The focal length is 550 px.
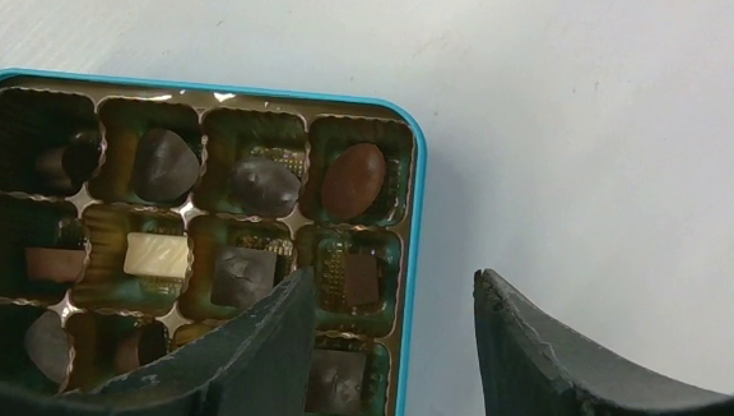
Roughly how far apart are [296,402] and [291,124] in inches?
5.30

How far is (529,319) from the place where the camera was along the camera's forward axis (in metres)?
0.103

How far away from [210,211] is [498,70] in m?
0.152

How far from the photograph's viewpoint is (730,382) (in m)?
0.244

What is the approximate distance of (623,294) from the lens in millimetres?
253

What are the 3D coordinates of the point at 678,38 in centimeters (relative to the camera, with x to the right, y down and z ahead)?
(15.6, -8.4, 26.6)

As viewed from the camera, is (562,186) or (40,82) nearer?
(40,82)

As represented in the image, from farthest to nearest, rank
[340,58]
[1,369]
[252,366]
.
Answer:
1. [340,58]
2. [1,369]
3. [252,366]

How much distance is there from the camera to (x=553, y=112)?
0.871 ft

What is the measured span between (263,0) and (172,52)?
0.052 m

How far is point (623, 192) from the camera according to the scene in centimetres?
25.8

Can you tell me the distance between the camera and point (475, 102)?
0.269 metres

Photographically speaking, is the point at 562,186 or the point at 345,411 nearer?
the point at 345,411

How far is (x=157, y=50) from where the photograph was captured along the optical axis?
0.929 feet

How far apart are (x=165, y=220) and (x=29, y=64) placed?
119 millimetres

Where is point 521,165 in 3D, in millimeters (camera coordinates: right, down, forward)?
(75, -21, 263)

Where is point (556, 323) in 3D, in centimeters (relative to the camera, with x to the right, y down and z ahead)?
(3.5, 2.1, 9.9)

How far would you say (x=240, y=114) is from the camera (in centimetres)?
22.4

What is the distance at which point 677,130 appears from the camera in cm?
26.0

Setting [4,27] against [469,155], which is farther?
[4,27]

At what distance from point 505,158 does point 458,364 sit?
0.100 meters

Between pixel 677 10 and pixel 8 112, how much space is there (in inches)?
12.17

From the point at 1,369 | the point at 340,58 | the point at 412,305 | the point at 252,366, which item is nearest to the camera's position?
the point at 252,366
